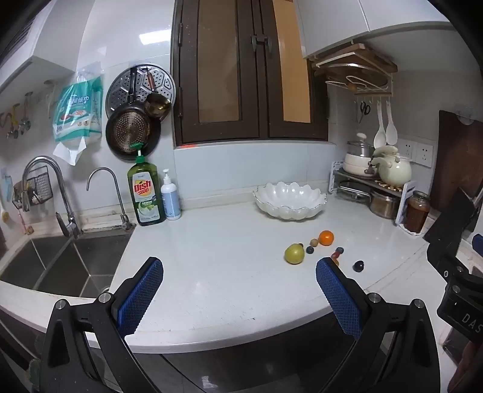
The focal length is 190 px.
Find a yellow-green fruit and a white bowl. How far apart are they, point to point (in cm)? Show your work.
Yellow-green fruit: pixel (294, 254), depth ≈ 40.9 cm
White bowl: pixel (284, 201), depth ≈ 77.1 cm
Offset in the image plane ≈ 14.5 cm
Depth offset = 77.1 - 40.9 = 36.2 cm
Straight-line distance = √(offset in the image plane² + depth offset²) = √(14.5² + 36.2²) = 39.0 cm
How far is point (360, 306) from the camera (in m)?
0.062
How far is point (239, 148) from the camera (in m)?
0.725
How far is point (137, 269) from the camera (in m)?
0.407
